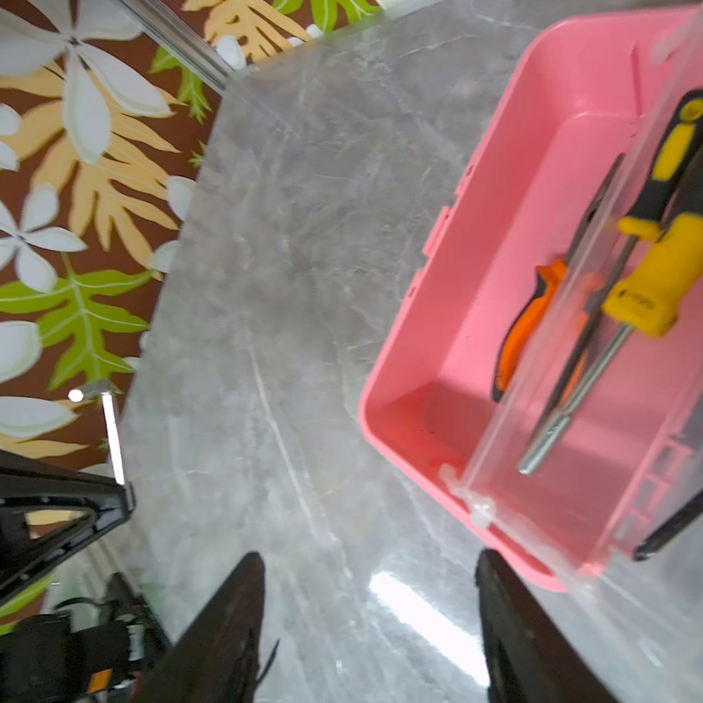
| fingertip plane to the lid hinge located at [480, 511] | 68 millimetres |
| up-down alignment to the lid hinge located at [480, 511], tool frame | Down by 55 millimetres |
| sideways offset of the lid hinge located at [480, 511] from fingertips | Right by 54 millimetres |
